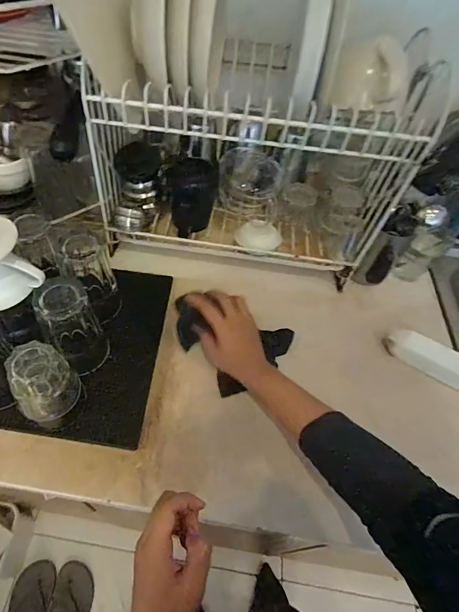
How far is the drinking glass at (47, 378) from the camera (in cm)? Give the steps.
Edges: (11, 352), (70, 411)
Real span ≈ 10.0 cm
Span in the image = sqrt((70 - 11)^2 + (411 - 352)^2) = 83 px
Focal length ≈ 370 px
Depth = focal length * real span / span in the image = 370 * 10.0 / 83 = 44.6 cm
